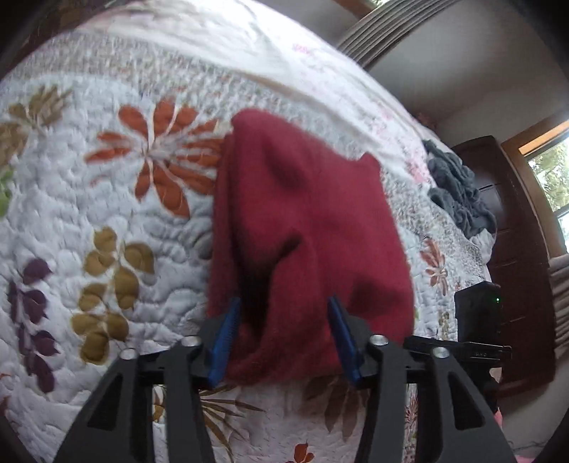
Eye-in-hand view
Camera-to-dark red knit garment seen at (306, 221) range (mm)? 184mm.
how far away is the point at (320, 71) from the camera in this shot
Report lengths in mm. 537mm.
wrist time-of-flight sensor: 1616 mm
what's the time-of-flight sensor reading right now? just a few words it reads 1616 mm
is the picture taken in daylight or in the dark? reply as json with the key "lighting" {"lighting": "daylight"}
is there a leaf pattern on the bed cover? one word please yes
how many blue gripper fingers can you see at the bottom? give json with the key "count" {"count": 2}
